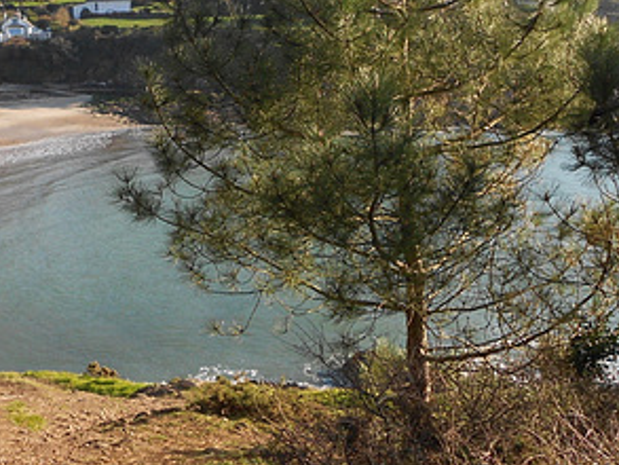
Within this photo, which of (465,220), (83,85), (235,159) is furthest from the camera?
(83,85)

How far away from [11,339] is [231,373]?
5.45m

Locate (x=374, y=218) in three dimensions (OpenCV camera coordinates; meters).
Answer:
(0.50, -0.12, 6.67)

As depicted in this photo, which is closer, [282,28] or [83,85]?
[282,28]

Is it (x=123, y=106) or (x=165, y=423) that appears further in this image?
(x=165, y=423)

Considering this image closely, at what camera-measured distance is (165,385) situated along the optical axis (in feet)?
47.2

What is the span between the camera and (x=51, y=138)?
47401 mm

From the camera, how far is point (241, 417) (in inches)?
479

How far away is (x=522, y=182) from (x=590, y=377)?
2.49 metres

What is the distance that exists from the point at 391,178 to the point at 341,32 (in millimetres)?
1569

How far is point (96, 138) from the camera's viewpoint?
48.0 meters

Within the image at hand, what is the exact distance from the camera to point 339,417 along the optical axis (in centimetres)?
707

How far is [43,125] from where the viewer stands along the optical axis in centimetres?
5102

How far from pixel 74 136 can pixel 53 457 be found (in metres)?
41.0

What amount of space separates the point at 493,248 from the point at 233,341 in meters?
13.9

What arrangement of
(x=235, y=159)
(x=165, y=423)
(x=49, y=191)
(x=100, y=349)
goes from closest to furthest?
(x=235, y=159), (x=165, y=423), (x=100, y=349), (x=49, y=191)

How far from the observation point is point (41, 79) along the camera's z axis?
68779mm

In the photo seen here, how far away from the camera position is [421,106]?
7.73 meters

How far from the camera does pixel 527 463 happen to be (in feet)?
17.3

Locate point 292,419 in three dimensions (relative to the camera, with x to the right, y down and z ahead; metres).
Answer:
(-0.19, 1.70, 7.94)

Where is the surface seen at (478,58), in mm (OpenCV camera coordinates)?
(1428, -1505, 7223)

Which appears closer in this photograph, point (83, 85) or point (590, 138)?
point (590, 138)

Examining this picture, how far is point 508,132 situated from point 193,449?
218 inches
